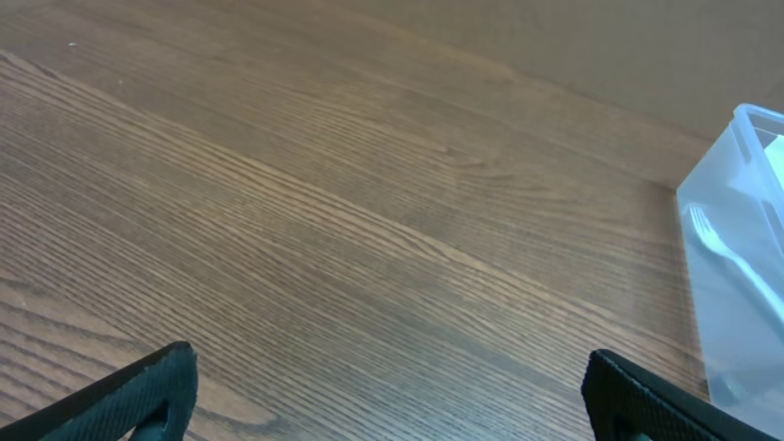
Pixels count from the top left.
fingertip-to-pale plastic fork at x=708, y=237 lateral offset: Right 26.2 centimeters.
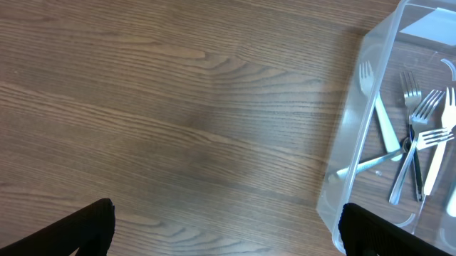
fingertip-to-pale plastic fork at x=366, y=74 lateral offset: Right 18.4 centimeters.
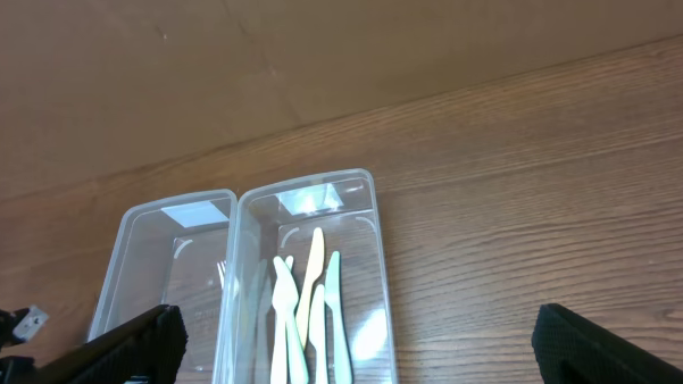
fingertip-to-white utensil at x=341, y=358 lateral offset: Left 1.8 centimeters.
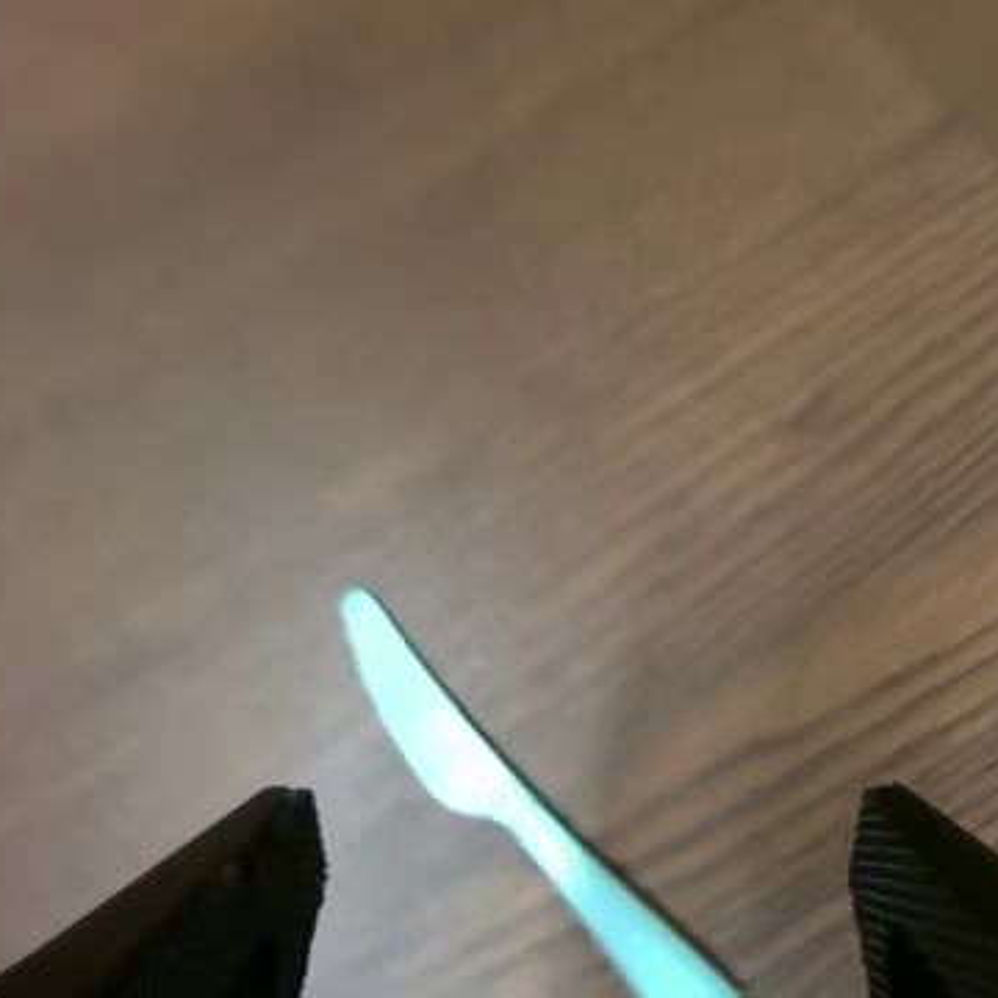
fingertip-to-white plastic knife at x=461, y=766 lateral offset: Left 3.4 centimeters.
